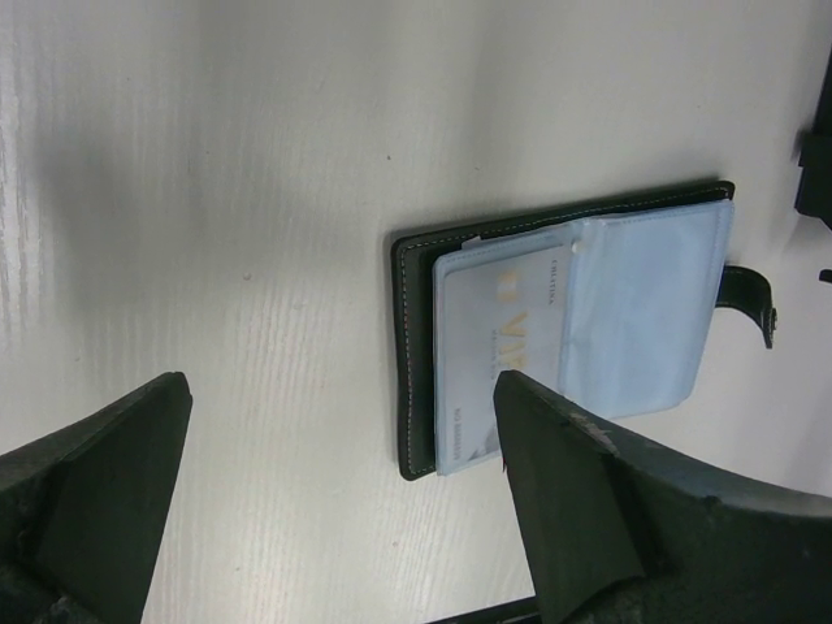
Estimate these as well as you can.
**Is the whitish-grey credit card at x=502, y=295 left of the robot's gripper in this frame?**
no

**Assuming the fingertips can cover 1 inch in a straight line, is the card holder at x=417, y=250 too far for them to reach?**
yes

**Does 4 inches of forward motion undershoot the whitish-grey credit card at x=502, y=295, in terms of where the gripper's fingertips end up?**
no

